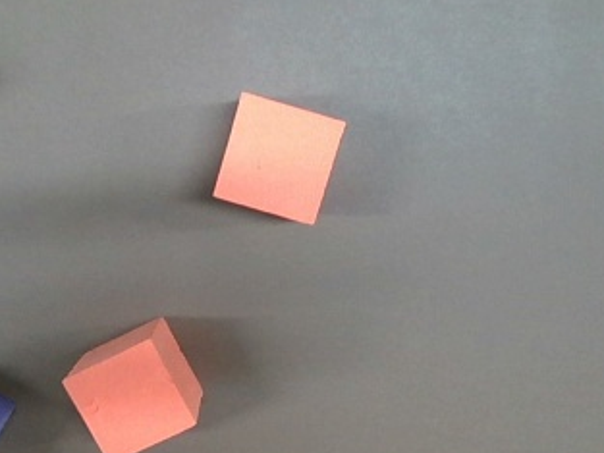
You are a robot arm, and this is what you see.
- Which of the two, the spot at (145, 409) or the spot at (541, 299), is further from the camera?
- The spot at (541, 299)
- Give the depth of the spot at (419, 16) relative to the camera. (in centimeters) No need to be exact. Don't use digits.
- Forty-seven centimetres
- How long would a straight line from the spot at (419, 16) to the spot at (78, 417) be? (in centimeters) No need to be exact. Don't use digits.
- Thirty-four centimetres
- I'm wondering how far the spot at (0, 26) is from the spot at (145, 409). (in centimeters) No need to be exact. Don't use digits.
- Twenty-five centimetres
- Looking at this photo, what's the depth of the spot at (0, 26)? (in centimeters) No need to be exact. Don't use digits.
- Forty-six centimetres
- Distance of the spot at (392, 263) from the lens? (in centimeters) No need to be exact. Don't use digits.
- Forty-nine centimetres
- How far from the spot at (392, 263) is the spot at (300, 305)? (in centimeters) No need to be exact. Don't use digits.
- Seven centimetres
